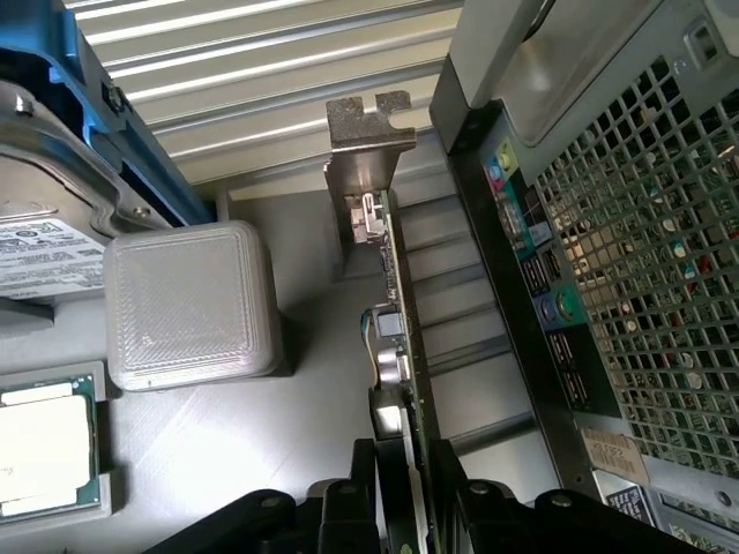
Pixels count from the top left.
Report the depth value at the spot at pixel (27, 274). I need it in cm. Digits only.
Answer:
16.2
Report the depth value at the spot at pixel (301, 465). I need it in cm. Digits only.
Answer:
20.9
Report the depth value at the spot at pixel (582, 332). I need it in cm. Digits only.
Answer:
18.2
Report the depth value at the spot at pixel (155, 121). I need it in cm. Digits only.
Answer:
24.5
